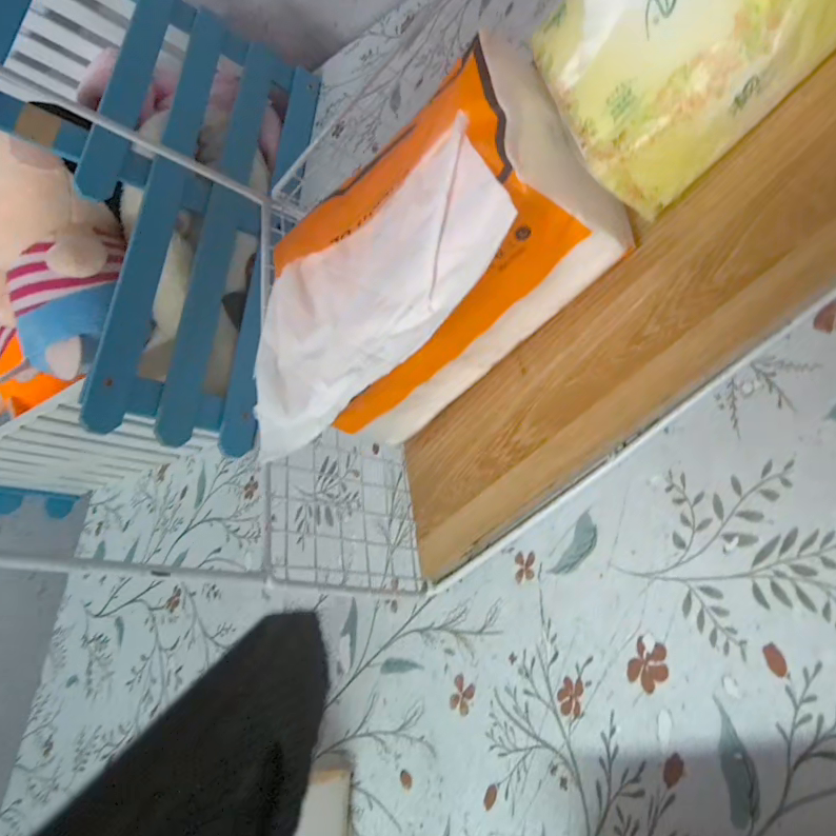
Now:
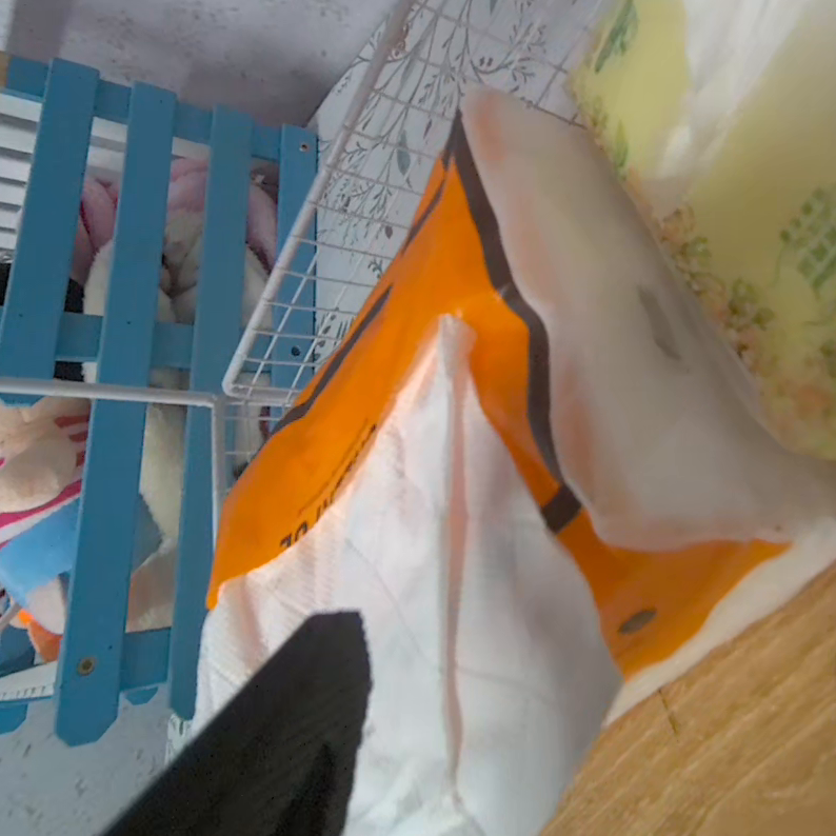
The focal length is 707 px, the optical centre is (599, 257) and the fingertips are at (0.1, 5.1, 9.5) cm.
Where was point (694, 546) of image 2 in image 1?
[550, 202]
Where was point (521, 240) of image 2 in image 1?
[501, 85]
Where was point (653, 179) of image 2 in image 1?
[559, 79]
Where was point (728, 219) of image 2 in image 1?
[586, 93]
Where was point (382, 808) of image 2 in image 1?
[387, 325]
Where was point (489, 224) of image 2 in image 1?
[486, 77]
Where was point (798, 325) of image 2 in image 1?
[605, 135]
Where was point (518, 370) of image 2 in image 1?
[493, 131]
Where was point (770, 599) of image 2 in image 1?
[578, 282]
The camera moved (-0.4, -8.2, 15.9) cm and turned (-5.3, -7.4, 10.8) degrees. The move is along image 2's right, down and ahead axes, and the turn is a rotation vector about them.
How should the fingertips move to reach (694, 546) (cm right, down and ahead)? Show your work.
In image 1: (550, 202)
Lens distortion: small
Corrected for the turn = (550, 202) rotated by (5.3, 7.4, -10.8) degrees = (625, 138)
Parallax in y = 138 − 546 = -408 px
Pixels from centre = 138 − 257 = -119 px
Depth = (focal length × move down − pixels from centre × move ahead) / parallax = (707 × (-8.2) − (-119) × 15.9) / (-408) = (-5797.4 − (-1892.1)) / (-408) = -3905.3 / (-408) = 9.6 cm
Right of the camera ≈ 1.3 cm
Down from the camera ≈ 3.7 cm
From the fingertips = (right, down, depth) − fingertips = (1.3, 3.7, 9.6) − (0.1, 5.1, 9.5) = (1.2, -1.4, 0.1) cm
If I closed now, would that point be between the fingertips? maybe
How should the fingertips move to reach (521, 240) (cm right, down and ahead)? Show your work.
In image 1: (501, 85)
Lens distortion: small, but non-square pixels can throw off triangulation
Depth ≈ 12.0 cm
Right of the camera = (x − centre x) × depth / focal length = (521 − 599) × 12.0 / 707 = -1.3 cm
Down from the camera = (y − centre y) × depth / focal length = (240 − 257) × 12.0 / 707 = -0.3 cm
From the fingertips = (right, down, depth) − fingertips = (-1.3, -0.3, 12.0) − (0.1, 5.1, 9.5) = (-1.4, -5.4, 2.5) cm
If I closed now, would that point be between the fingertips? no
